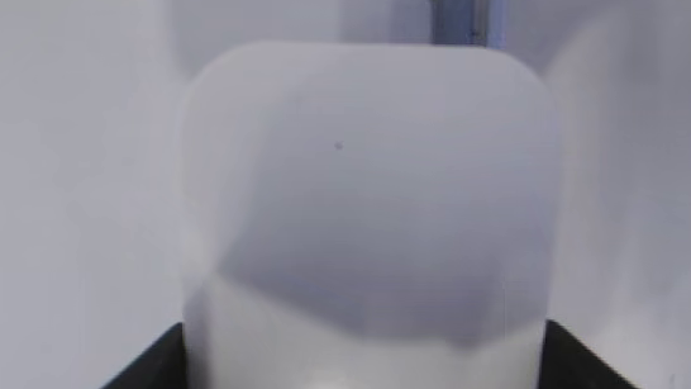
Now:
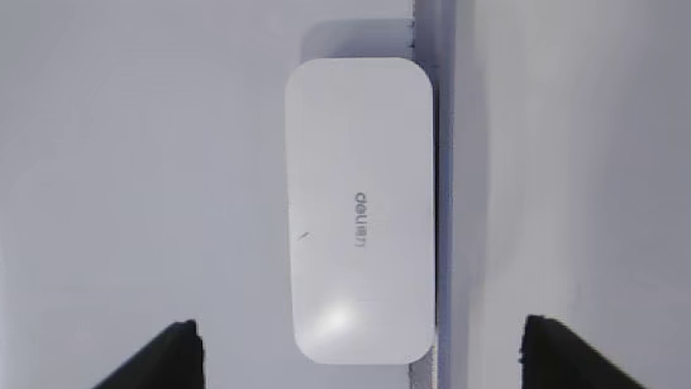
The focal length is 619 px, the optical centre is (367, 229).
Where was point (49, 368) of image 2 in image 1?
out of view
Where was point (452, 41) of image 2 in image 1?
out of view
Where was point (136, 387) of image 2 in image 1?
on the gripper
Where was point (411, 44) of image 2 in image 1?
out of view
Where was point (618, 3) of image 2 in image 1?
out of view
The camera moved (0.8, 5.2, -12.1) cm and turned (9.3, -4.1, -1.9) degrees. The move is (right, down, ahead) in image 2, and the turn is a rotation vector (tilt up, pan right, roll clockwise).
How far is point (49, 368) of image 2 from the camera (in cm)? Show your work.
Same point in image 1: out of view, so can't triangulate
Depth ≈ 30.7 cm
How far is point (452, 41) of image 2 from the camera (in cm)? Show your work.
Same point in image 1: out of view, so can't triangulate
Depth ≈ 28.7 cm
